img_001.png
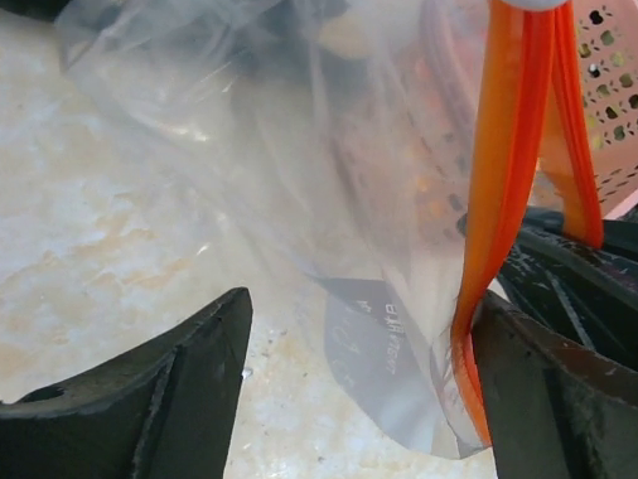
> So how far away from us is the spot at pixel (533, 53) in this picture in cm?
9.1 centimeters
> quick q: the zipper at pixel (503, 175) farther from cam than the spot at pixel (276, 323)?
No
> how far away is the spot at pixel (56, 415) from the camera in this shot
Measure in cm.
6.0 centimeters
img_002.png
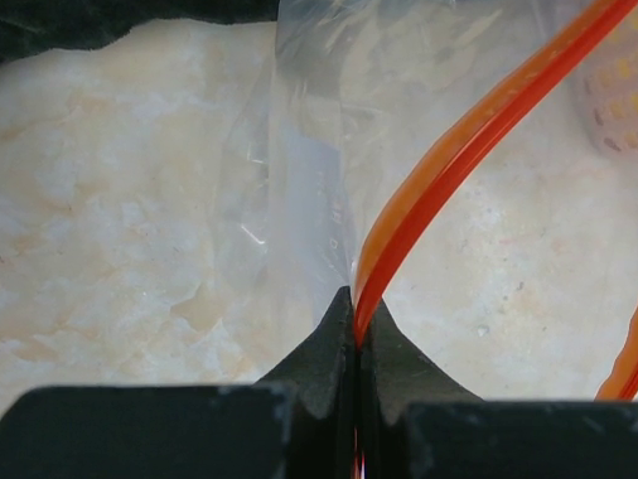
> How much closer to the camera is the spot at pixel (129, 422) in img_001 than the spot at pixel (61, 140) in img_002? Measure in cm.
26.2 centimeters
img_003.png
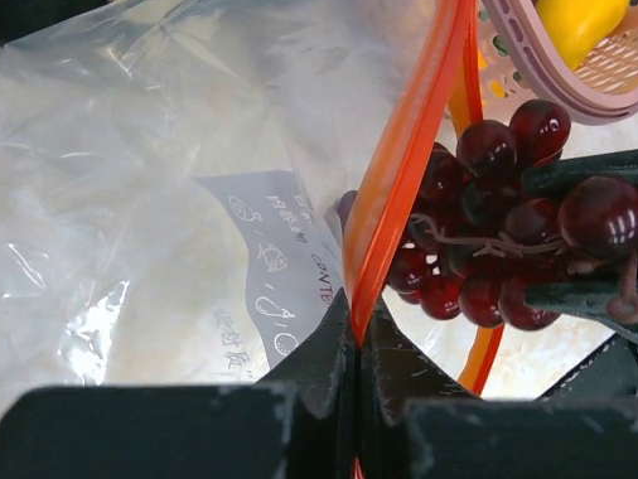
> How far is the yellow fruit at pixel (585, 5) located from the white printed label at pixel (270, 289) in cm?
34.2 centimeters
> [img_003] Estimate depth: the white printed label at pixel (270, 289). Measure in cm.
36.0 centimeters
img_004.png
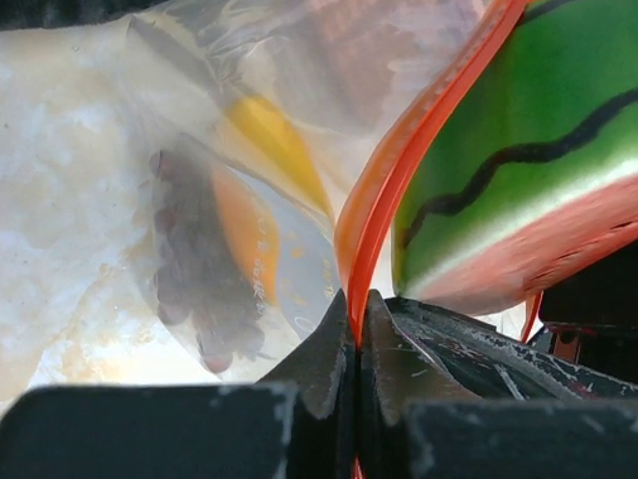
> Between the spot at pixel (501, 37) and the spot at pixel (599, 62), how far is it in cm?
2.4 centimeters
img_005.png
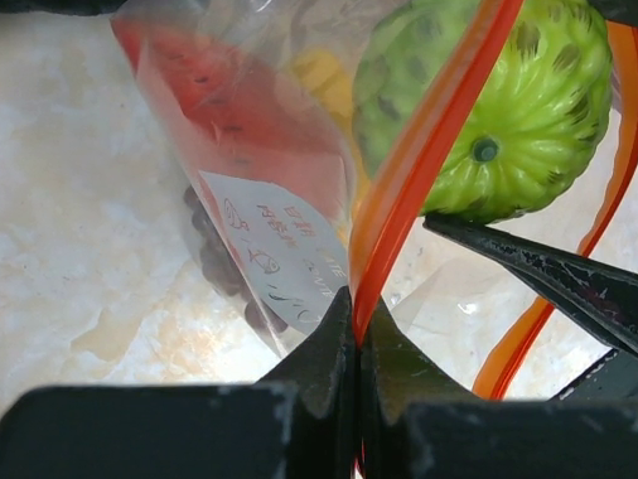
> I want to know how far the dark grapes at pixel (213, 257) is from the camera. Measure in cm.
33.6 centimeters
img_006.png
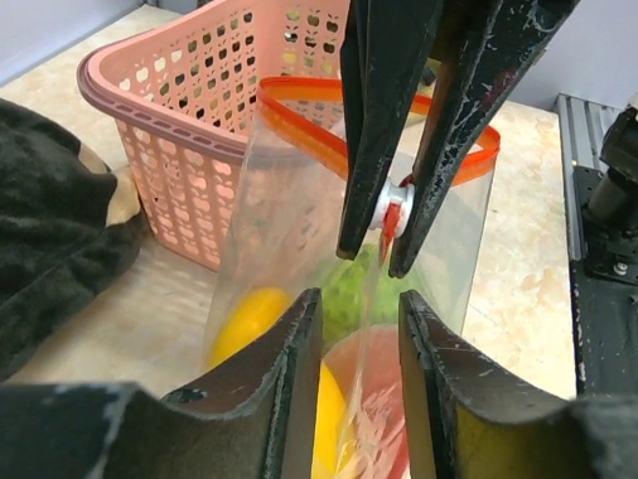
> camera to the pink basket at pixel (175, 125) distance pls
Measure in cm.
31.7 centimeters
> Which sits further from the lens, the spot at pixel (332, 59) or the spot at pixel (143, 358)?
The spot at pixel (332, 59)
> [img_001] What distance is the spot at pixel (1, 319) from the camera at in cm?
30.4 centimeters
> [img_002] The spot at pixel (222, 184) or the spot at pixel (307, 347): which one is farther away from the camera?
The spot at pixel (222, 184)
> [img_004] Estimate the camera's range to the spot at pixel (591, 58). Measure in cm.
10.7 centimeters
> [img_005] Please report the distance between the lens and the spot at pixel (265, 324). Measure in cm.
34.8 centimeters
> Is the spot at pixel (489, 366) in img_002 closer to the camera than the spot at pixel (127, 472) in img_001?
No
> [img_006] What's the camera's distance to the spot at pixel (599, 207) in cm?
53.4 centimeters
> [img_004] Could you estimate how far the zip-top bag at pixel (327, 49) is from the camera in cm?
37.6 centimeters
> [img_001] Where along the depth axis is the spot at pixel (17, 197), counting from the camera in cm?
32.0 centimeters
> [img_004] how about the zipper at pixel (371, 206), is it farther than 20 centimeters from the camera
No
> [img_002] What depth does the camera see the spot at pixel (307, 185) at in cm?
34.4 centimeters
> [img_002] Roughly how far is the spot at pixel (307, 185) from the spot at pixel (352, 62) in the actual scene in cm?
9.0 centimeters
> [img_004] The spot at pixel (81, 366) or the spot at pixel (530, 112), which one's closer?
The spot at pixel (530, 112)
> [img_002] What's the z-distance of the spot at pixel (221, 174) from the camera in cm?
34.3 centimeters
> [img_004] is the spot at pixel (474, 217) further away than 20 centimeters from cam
No
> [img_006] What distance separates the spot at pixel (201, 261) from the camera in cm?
45.2 centimeters
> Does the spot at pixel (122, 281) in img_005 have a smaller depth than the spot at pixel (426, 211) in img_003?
No
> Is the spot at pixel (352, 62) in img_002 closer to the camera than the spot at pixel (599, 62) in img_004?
No
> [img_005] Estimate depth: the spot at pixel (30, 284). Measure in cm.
30.3 centimeters
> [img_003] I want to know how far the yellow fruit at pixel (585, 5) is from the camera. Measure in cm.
38.4 centimeters
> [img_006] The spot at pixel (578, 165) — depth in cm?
63.2 centimeters
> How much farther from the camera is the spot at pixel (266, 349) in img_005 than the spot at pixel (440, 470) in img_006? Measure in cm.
28.6 centimeters
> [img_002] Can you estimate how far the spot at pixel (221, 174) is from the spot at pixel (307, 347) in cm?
25.9 centimeters
